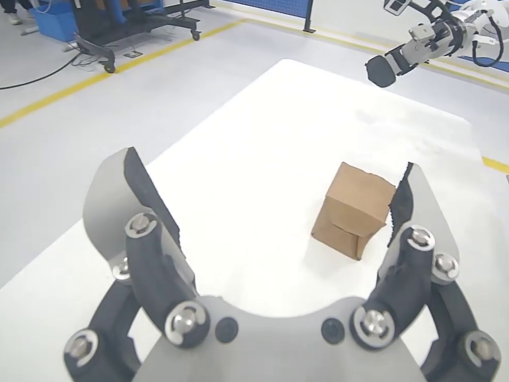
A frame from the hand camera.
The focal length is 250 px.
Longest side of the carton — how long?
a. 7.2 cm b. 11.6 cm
b
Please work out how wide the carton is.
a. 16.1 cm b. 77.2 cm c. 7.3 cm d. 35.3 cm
c
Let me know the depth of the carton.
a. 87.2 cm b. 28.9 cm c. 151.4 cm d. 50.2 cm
b
